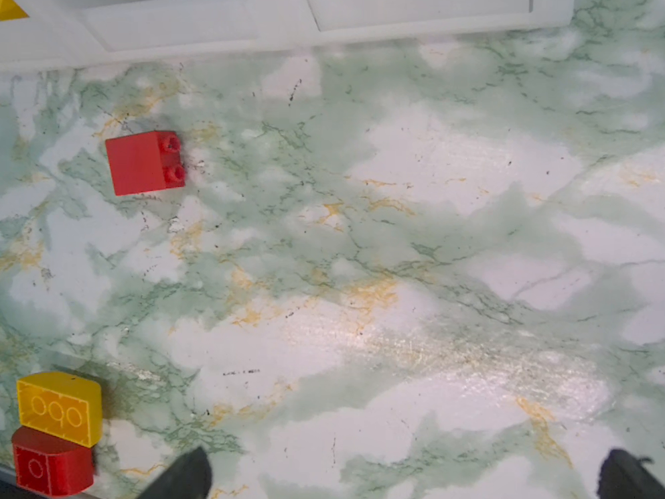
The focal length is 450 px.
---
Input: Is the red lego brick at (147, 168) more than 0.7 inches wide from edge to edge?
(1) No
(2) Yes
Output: (2)
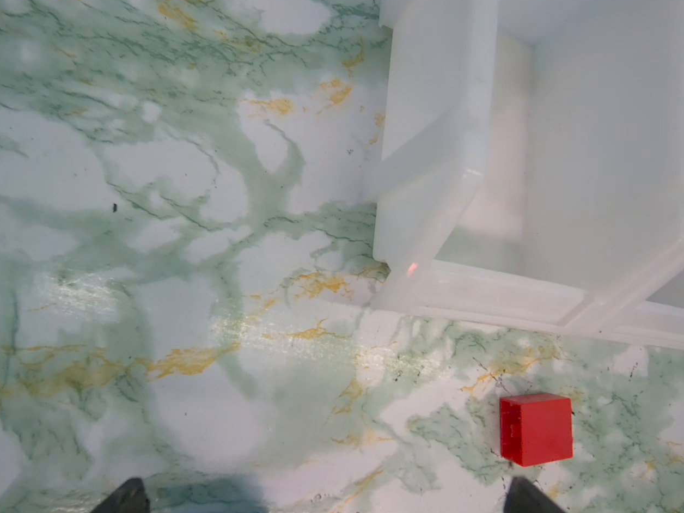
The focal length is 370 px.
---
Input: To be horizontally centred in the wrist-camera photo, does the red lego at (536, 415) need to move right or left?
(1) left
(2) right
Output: (1)
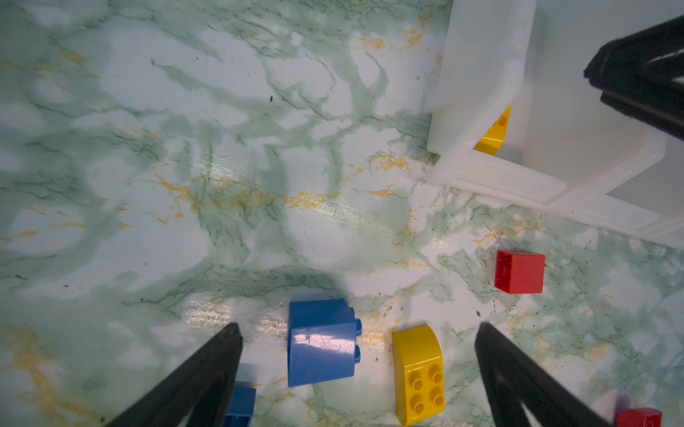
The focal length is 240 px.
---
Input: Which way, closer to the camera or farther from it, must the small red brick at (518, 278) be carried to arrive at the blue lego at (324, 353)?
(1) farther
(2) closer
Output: (2)
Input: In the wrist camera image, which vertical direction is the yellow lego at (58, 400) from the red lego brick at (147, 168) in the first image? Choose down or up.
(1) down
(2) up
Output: (1)
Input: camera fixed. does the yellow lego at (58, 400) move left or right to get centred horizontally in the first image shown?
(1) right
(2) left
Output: (1)
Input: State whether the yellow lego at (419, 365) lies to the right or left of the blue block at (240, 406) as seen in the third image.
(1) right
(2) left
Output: (1)
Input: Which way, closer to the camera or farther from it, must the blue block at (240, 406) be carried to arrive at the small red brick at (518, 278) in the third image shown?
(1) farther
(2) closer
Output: (1)
